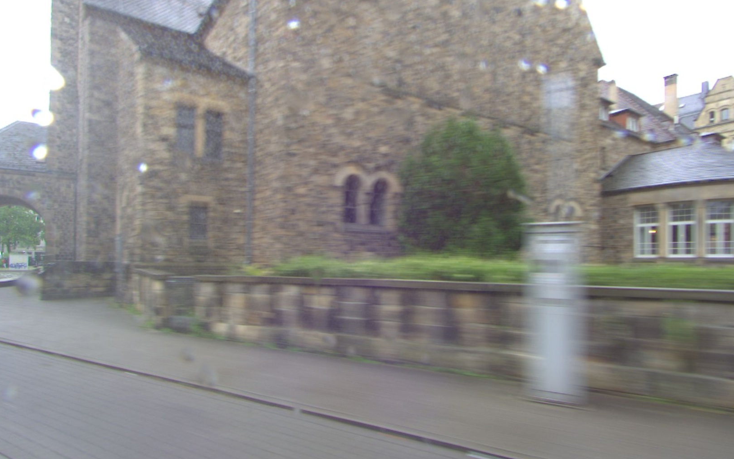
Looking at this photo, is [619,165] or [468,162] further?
[619,165]

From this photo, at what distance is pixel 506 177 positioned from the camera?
496 inches

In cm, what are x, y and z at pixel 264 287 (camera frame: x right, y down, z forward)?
(-170, 93, 727)

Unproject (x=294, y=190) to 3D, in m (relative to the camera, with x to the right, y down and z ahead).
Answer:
(-1.99, -1.01, 12.13)

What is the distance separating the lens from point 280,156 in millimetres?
12081

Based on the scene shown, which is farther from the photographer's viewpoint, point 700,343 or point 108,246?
point 108,246

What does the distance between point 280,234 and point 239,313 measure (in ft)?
15.4

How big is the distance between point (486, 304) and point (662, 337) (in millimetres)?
1783

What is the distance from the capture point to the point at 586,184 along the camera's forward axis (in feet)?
67.6

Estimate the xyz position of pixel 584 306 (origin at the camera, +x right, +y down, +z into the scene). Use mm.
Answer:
(2359, 805, 4788)

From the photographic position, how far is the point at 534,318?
5.07 meters

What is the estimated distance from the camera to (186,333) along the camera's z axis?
8309 mm

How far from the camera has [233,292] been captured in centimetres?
758

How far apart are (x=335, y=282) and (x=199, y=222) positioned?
9.69 meters

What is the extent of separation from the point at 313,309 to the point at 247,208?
7.91 meters

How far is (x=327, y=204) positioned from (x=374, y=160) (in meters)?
2.14

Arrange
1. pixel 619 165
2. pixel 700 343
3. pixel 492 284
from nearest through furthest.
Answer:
pixel 700 343 → pixel 492 284 → pixel 619 165

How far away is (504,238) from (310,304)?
7645 mm

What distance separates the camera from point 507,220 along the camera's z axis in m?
12.9

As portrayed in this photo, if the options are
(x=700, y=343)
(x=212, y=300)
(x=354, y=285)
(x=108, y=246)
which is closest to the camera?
(x=700, y=343)

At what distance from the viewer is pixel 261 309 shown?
23.8 ft

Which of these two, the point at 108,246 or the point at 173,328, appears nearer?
the point at 173,328

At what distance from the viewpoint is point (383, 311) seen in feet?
19.8
